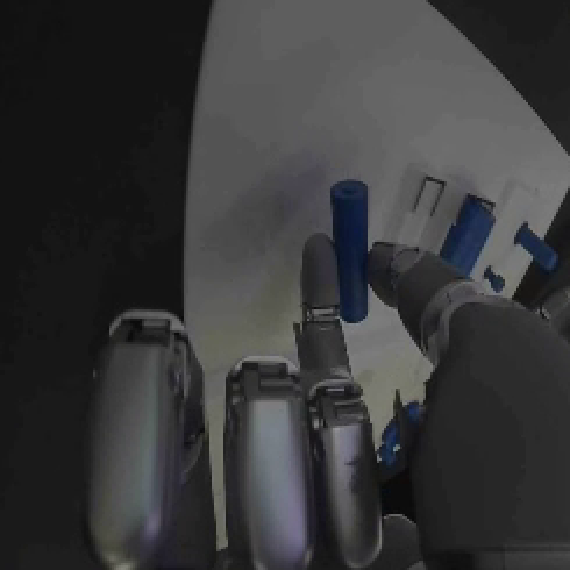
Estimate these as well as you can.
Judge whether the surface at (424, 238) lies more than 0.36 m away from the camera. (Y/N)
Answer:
N
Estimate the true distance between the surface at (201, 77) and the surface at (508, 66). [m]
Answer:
Approximately 0.185 m.
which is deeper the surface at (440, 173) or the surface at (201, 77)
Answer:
I'd go with the surface at (440, 173).
